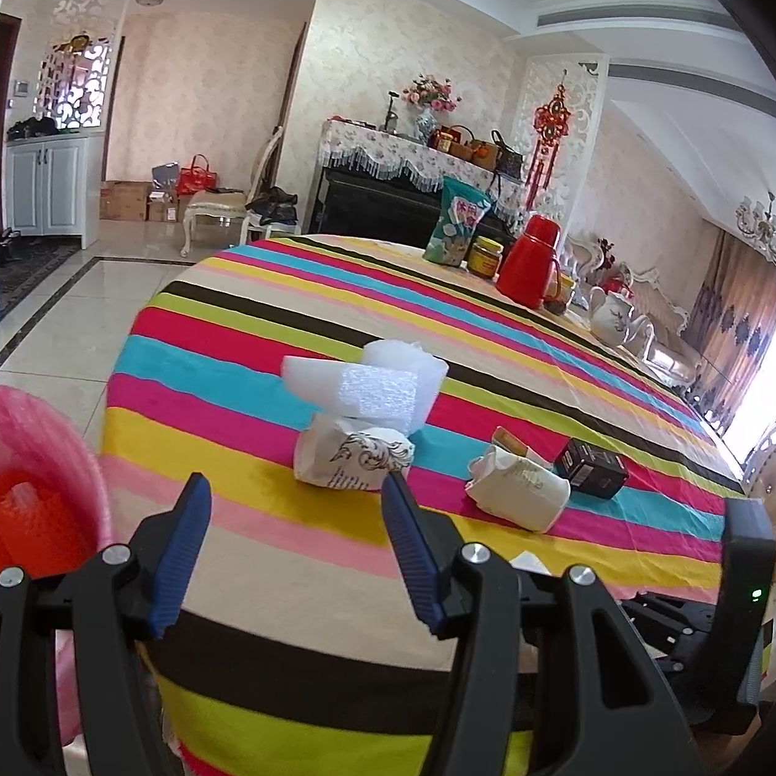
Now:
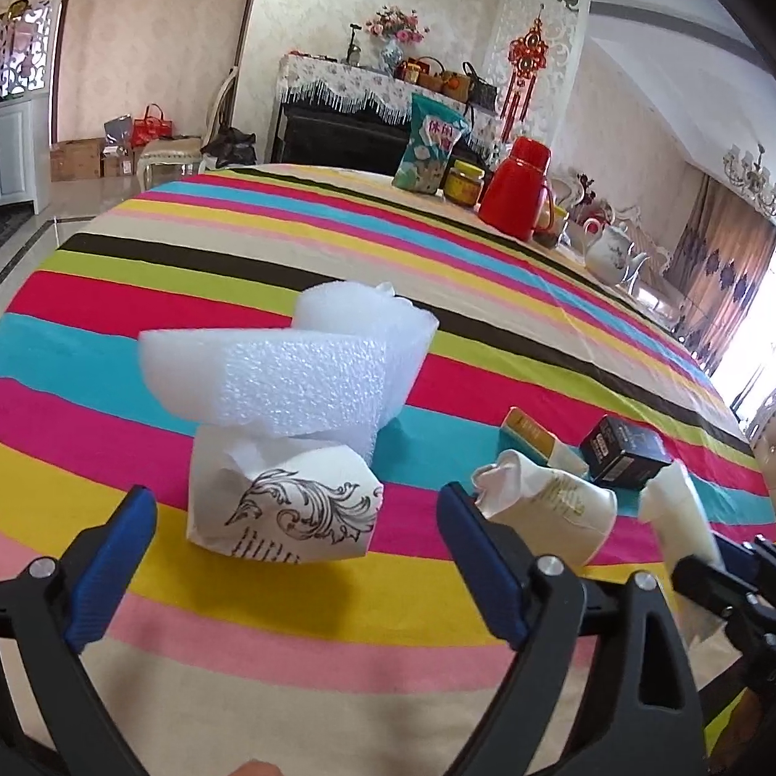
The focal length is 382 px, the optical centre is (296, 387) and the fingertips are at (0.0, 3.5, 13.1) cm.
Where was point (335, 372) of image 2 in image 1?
[390, 387]
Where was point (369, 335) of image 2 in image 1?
[408, 370]
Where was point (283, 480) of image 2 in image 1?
[364, 437]
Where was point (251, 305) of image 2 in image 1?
[323, 353]
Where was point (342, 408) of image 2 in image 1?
[393, 407]
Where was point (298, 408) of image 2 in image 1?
[371, 403]
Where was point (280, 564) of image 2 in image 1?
[355, 492]
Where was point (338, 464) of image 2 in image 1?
[391, 434]
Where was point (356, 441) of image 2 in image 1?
[399, 428]
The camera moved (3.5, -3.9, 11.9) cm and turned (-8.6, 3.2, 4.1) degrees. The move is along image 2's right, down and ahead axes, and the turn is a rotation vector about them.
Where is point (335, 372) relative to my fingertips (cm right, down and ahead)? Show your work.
Match in image 1: (390, 387)
Lens distortion: small
Without the rotation = (390, 387) rotated by (8.6, -3.2, -4.1) degrees = (366, 324)
Disparity in y = 324 - 372 = -48 px
Pixels from centre = 324 - 387 = -63 px
Depth = (focal length · move down - pixels from centre · move ahead) / disparity = (382 · (-3.9) - (-63) · 11.9) / (-48) = (-1489.8 - (-749.7)) / (-48) = -740.1 / (-48) = 15.4 cm
Right of the camera = (x - centre x) · depth / focal length = (335 - 296) · 15.4 / 382 = 1.6 cm
Down from the camera = (y - centre y) · depth / focal length = (372 - 387) · 15.4 / 382 = -0.6 cm
Offset = (right, down, depth) - fingertips = (1.6, -0.6, 15.4) - (0.0, 3.5, 13.1) = (1.6, -4.1, 2.3) cm
Between the fingers? no
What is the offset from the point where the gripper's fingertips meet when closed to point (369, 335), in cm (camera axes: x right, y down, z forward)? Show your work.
Match in image 1: (408, 370)
Lens distortion: small
Without the rotation = (408, 370) rotated by (8.6, -3.2, -4.1) degrees = (384, 305)
Disparity in y = 305 - 335 = -30 px
Pixels from centre = 305 - 387 = -82 px
Depth = (focal length · move down - pixels from centre · move ahead) / disparity = (382 · (-3.9) - (-82) · 11.9) / (-30) = (-1489.8 - (-975.8)) / (-30) = -514 / (-30) = 17.1 cm
Right of the camera = (x - centre x) · depth / focal length = (369 - 296) · 17.1 / 382 = 3.3 cm
Down from the camera = (y - centre y) · depth / focal length = (335 - 387) · 17.1 / 382 = -2.3 cm
Offset = (right, down, depth) - fingertips = (3.3, -2.3, 17.1) - (0.0, 3.5, 13.1) = (3.3, -5.8, 4.0) cm
Between the fingers? no
